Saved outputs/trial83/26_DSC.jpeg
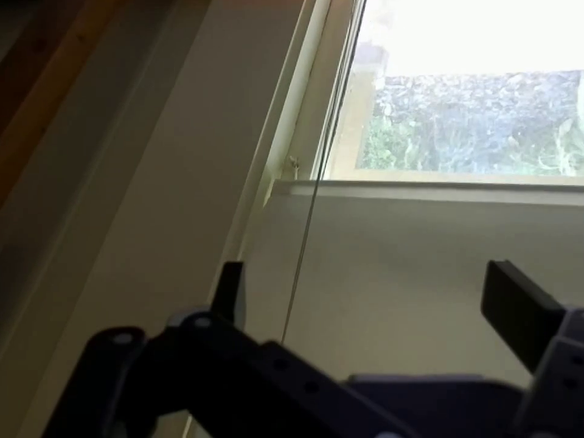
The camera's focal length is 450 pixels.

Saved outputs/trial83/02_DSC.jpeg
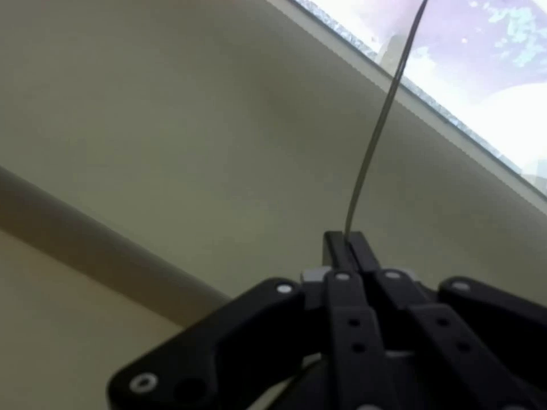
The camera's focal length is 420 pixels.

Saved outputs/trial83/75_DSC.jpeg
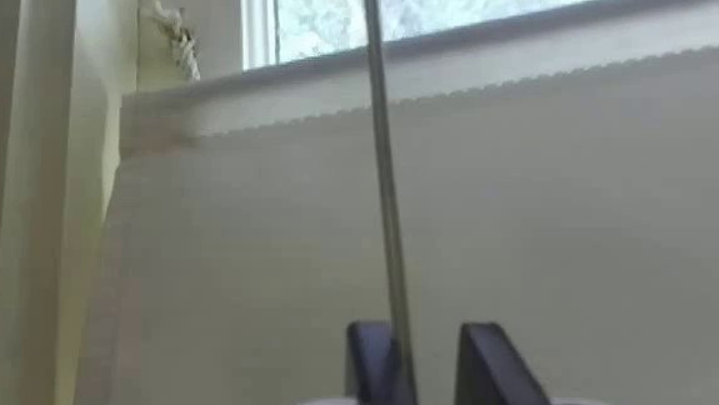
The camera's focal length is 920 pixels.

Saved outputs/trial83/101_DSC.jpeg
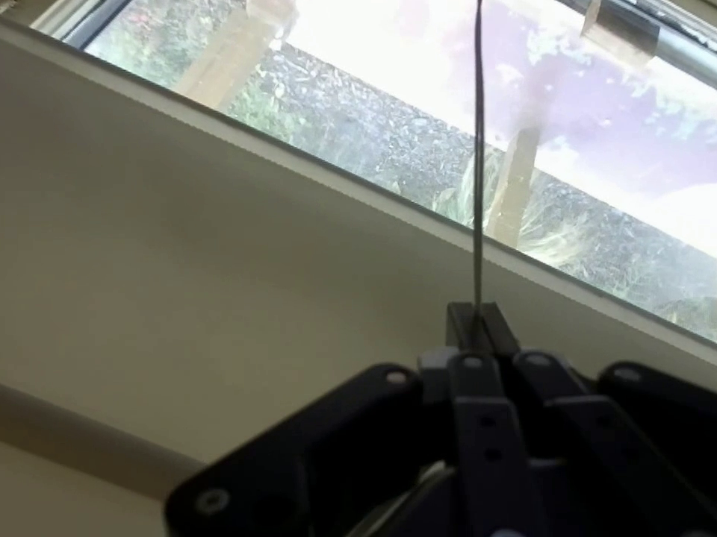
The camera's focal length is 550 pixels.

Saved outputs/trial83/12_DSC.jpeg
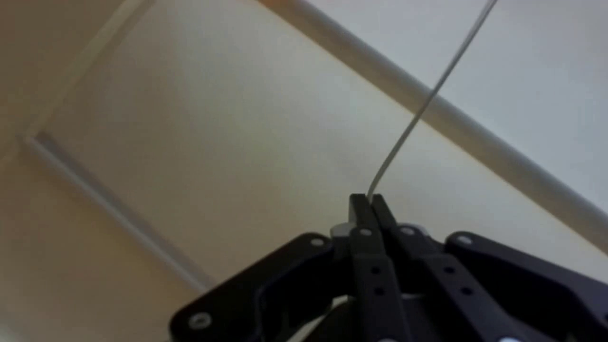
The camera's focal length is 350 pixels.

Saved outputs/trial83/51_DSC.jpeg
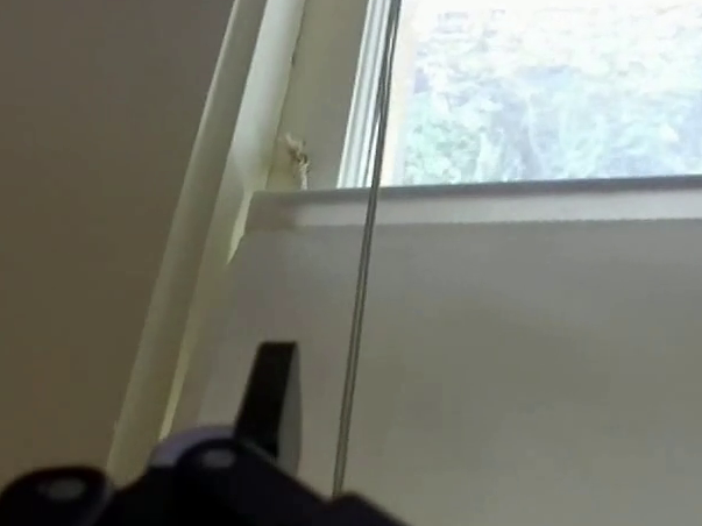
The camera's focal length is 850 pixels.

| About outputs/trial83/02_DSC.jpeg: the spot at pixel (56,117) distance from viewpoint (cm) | 20.9 |
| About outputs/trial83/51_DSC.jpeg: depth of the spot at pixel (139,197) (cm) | 35.9 |
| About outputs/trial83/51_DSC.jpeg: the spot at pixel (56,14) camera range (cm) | 43.1 |
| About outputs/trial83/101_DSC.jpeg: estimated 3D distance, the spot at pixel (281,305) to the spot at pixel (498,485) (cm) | 25.2 |
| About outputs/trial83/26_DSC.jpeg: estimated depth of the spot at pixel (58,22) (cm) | 52.5 |
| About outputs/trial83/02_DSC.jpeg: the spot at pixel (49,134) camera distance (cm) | 20.5 |
